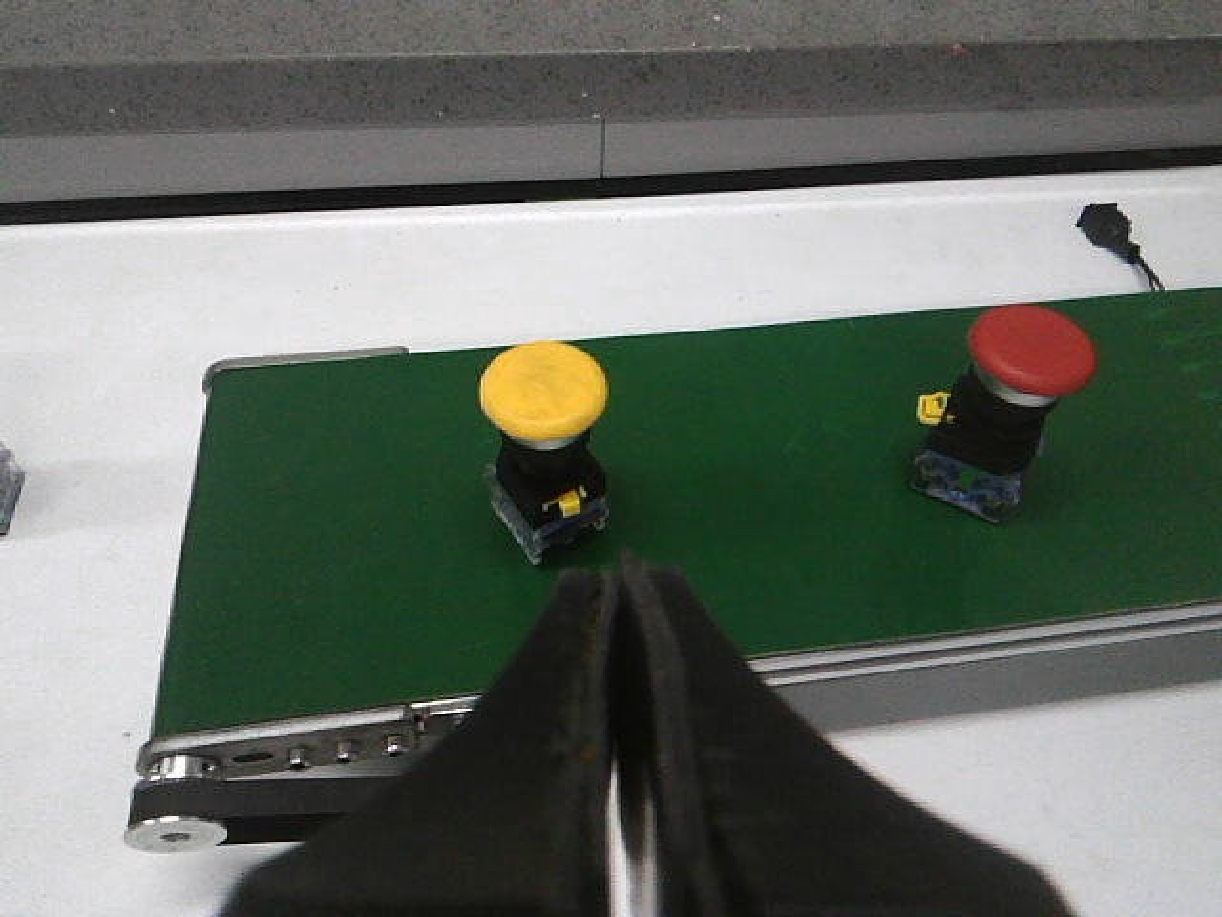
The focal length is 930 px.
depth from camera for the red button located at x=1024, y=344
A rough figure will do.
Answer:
It's about 0.29m away.
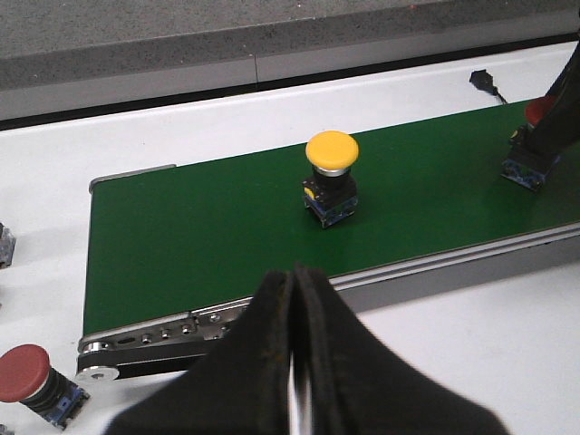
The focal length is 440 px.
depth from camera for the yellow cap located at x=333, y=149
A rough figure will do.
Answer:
It's about 0.31m away.
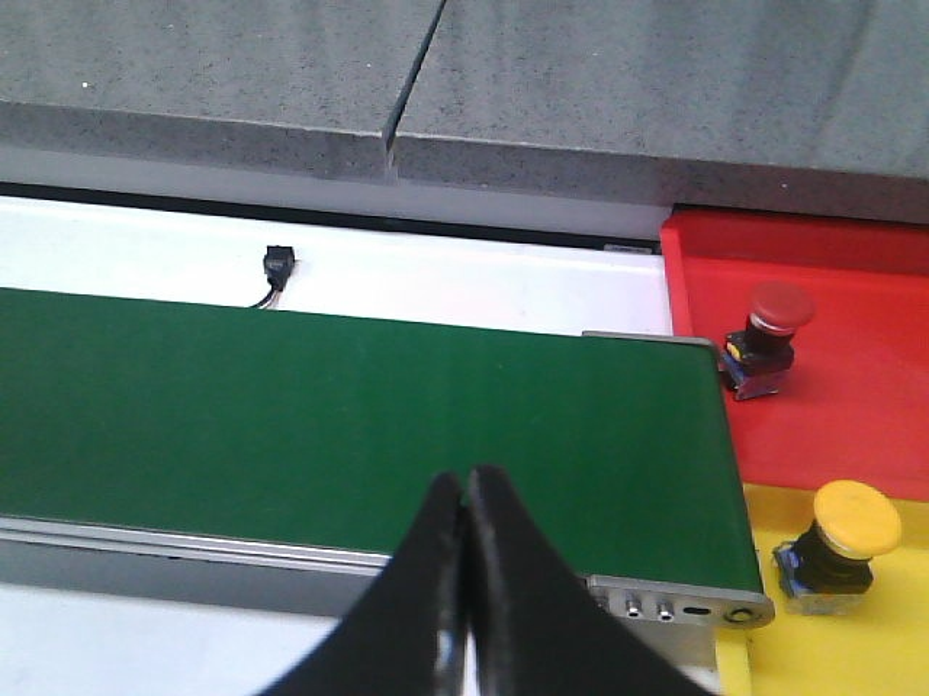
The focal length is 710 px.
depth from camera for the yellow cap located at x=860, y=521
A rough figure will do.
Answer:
It's about 0.33m away.
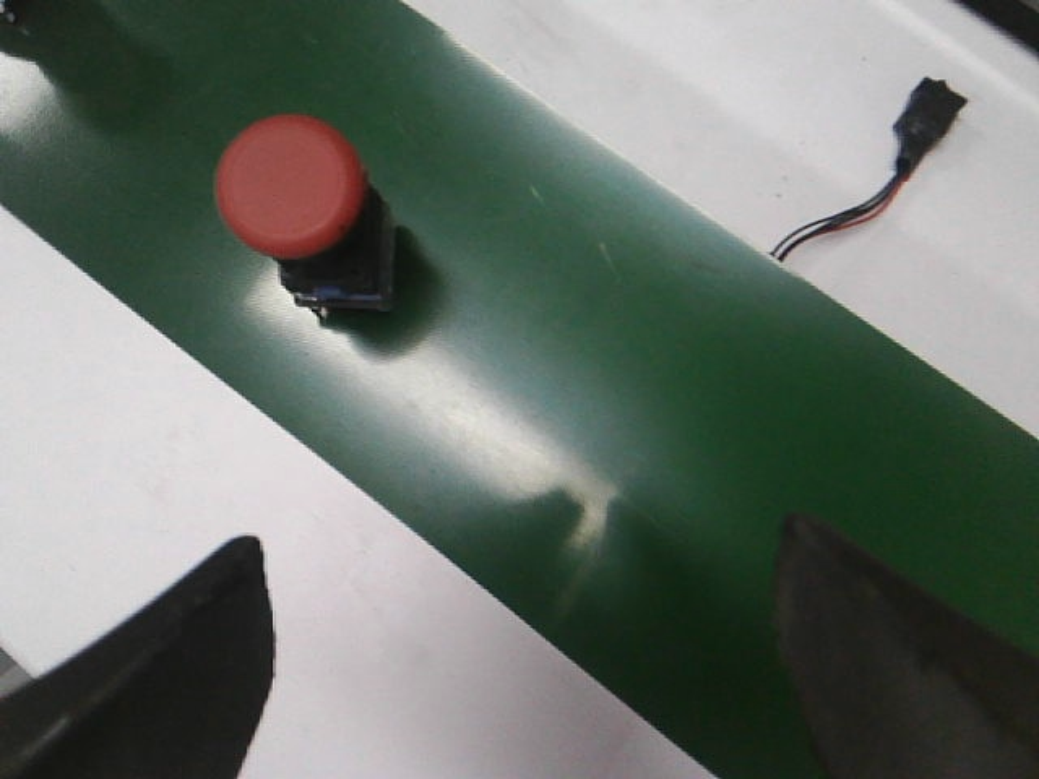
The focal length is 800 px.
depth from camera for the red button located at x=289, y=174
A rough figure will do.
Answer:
It's about 0.20m away.
